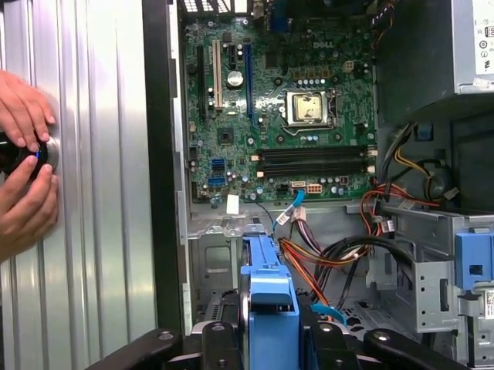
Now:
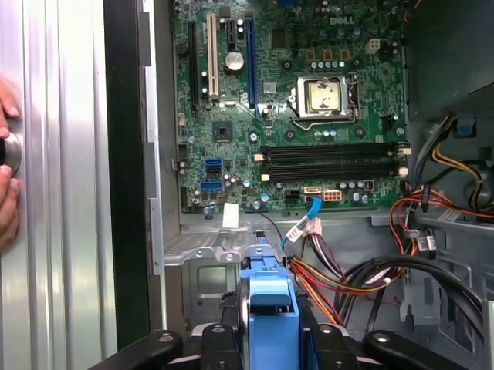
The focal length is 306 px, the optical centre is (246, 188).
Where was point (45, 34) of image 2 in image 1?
[77, 54]
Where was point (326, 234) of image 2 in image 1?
[310, 220]
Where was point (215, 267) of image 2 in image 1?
[220, 247]
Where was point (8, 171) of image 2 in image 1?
[50, 169]
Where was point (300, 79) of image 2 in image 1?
[289, 93]
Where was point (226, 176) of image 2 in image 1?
[228, 173]
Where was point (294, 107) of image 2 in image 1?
[284, 116]
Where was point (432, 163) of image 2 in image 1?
[395, 163]
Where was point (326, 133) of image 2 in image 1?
[309, 138]
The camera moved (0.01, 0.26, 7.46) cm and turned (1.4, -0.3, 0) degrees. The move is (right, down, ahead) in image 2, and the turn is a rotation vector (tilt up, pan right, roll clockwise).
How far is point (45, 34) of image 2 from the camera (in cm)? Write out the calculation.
Same point in image 1: (77, 54)
Lens distortion: small
Without the rotation = (77, 54) rotated by (-1.4, 0.3, 0) degrees = (81, 63)
Disparity in x = 81 − 45 = 36 px
Pixels from centre = 81 − 246 = -165 px
Depth = (focal length × move right − pixels from centre × move ahead) / disparity = (306 × 0.01 − (-165) × 7.46) / 36 = (3.06 − (-1230.9)) / 36 = 1233.96 / 36 = 34.3 cm
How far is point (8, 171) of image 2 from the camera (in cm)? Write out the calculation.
Same point in image 1: (50, 169)
Lens distortion: small
Without the rotation = (50, 169) rotated by (-1.4, 0.3, 0) degrees = (52, 177)
Disparity in x = 52 − 8 = 44 px
Pixels from centre = 52 − 246 = -194 px
Depth = (focal length × move right − pixels from centre × move ahead) / disparity = (306 × 0.01 − (-194) × 7.46) / 44 = (3.06 − (-1447.24)) / 44 = 1450.3 / 44 = 33.0 cm
